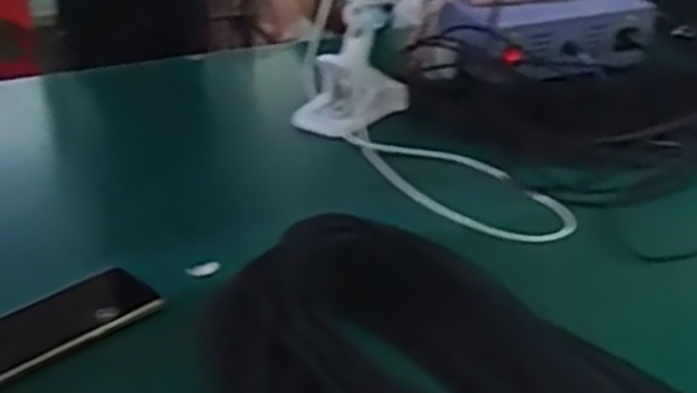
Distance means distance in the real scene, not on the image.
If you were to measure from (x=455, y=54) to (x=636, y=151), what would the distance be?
0.273 m

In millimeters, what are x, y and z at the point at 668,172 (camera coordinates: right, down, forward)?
(327, -25, 911)

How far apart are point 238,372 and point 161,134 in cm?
75.3

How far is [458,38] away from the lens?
1.121 meters

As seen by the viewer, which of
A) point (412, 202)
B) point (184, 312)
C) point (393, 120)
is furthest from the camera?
point (393, 120)

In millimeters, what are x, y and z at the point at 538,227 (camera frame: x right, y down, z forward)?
(181, 30, 854)

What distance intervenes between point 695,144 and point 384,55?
368 millimetres

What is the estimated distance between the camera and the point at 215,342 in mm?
670

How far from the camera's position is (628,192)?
89.3 centimetres

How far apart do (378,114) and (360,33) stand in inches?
3.91

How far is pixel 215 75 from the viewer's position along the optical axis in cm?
126.1

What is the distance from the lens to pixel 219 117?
132.2 cm

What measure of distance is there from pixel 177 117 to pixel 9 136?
23.7 centimetres

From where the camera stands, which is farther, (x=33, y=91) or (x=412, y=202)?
(x=33, y=91)

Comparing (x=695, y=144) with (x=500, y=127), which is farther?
(x=500, y=127)

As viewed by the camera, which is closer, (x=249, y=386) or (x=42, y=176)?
(x=249, y=386)

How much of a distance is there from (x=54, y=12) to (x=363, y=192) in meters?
1.959

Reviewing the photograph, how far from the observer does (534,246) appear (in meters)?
0.841

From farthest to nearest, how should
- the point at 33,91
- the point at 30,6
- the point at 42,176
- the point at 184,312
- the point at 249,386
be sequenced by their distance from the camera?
the point at 30,6, the point at 42,176, the point at 33,91, the point at 184,312, the point at 249,386

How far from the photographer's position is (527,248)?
84.0 centimetres

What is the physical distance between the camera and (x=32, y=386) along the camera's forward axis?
66.7 centimetres

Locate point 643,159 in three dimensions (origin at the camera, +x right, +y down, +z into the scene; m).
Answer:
(0.313, -0.040, 0.946)

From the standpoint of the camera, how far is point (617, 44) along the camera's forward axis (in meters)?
1.223
